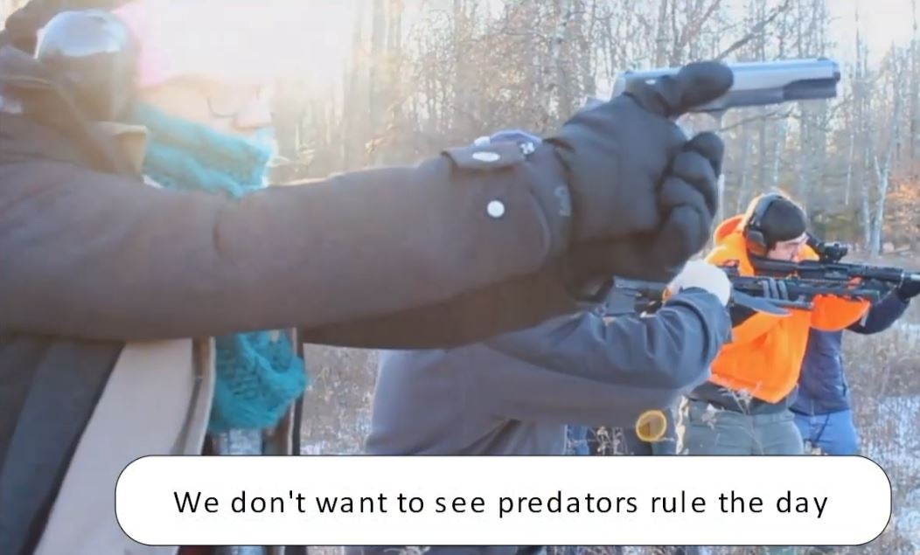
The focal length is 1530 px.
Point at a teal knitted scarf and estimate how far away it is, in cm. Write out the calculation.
Position in the image: (237, 356)
Edge pixels: (188, 121), (268, 425)
Size in pixels = √((268 - 188)² + (425 - 121)²) = 314 px
Actual size ≈ 36.8 cm
Depth = focal length · actual size / size in pixels = 1530 · 36.8 / 314 = 179.3 cm
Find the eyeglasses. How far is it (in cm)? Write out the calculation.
Position in the image: (235, 100)
Edge pixels: (208, 105), (272, 92)
Size in pixels = √((272 - 208)² + (105 - 92)²) = 65 px
Actual size ≈ 7.9 cm
Depth = focal length · actual size / size in pixels = 1530 · 7.9 / 65 = 186.0 cm
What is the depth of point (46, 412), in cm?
161.2
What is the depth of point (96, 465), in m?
1.632
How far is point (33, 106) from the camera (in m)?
1.621
